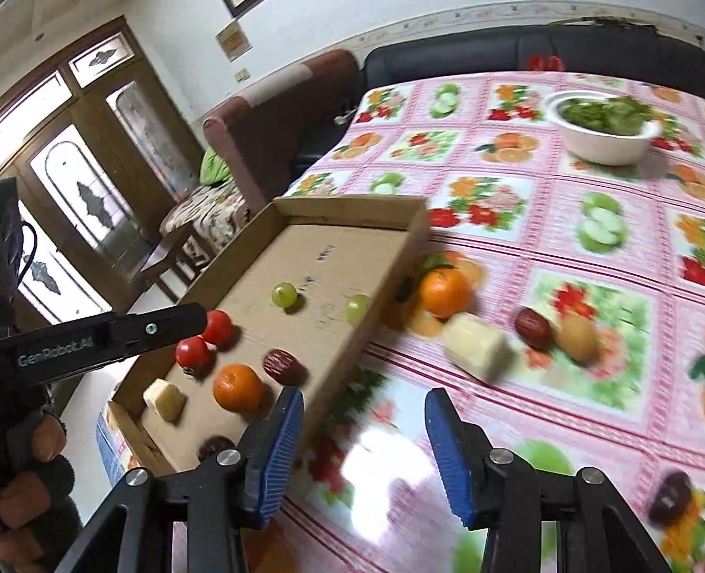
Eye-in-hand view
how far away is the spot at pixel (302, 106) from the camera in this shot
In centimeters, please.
I'd say 138.8 centimeters.
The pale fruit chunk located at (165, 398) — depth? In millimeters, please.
Maybe 233 millimeters.
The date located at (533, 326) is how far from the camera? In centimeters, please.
Depth: 17.3 centimeters.
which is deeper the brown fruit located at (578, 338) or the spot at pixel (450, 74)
The spot at pixel (450, 74), it's more distant.
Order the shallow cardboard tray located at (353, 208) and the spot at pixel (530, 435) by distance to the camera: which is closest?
The spot at pixel (530, 435) is the nearer one.
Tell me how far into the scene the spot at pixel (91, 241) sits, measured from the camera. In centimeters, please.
About 218.7 centimeters from the camera.
